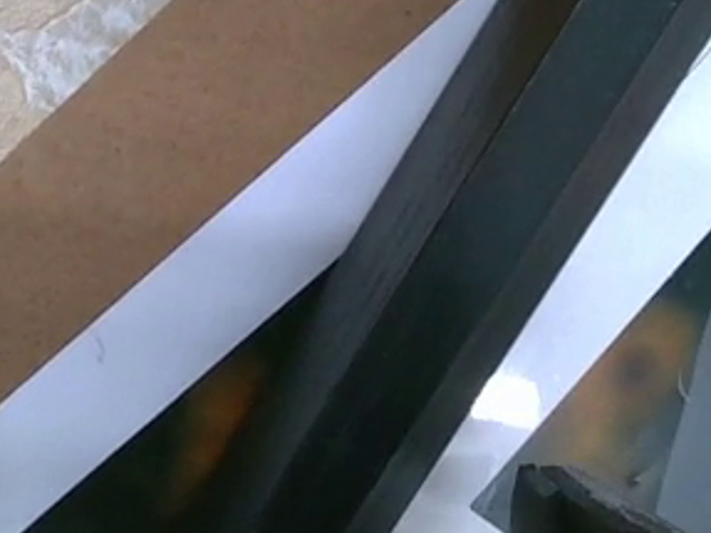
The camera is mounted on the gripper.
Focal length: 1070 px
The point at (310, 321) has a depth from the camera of 15.2 centimeters.
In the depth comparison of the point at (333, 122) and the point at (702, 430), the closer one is the point at (333, 122).
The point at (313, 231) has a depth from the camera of 15.2 centimeters.
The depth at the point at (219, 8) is 14.1 centimeters.
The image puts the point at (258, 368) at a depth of 15.4 centimeters.
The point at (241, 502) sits 14.0 centimeters from the camera.
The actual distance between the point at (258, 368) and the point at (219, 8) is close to 5.1 centimeters.
